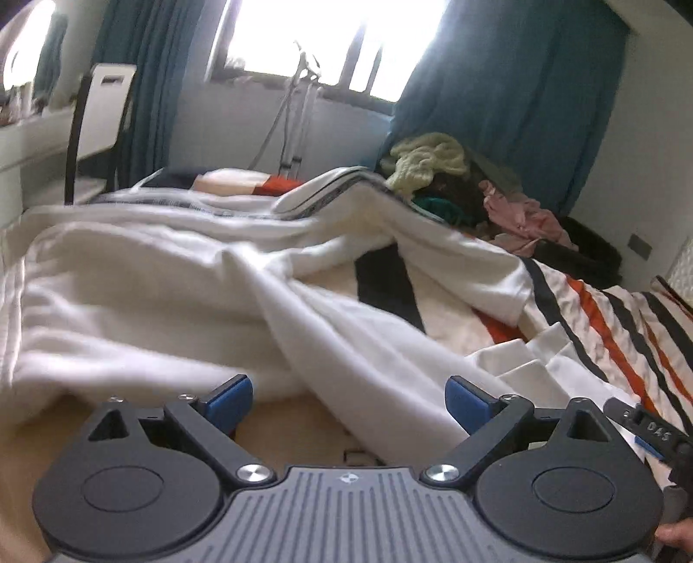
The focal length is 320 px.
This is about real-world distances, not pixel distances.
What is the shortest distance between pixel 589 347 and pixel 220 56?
213.6cm

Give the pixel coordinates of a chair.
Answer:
(100, 126)

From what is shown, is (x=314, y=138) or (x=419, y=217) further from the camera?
(x=314, y=138)

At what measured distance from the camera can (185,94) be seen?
1364 mm

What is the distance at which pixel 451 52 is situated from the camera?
1.292m

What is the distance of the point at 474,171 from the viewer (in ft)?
4.885

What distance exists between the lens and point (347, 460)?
236 mm

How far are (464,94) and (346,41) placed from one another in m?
0.753

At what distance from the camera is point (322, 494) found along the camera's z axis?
0.054 metres

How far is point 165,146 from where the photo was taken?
1449 millimetres

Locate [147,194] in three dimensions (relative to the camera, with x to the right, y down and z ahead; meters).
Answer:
(-0.294, -0.155, 0.375)

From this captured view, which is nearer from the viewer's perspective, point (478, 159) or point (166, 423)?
point (166, 423)

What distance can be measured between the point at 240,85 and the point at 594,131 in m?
2.304

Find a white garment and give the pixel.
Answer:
(182,298)

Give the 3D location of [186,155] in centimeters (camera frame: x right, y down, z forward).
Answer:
(-97.2, -85.9, 155.9)

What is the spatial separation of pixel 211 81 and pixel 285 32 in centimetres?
52.3

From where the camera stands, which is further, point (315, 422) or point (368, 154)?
point (368, 154)

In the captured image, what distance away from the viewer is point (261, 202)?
20.66 inches

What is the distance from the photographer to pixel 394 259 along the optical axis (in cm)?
56.7
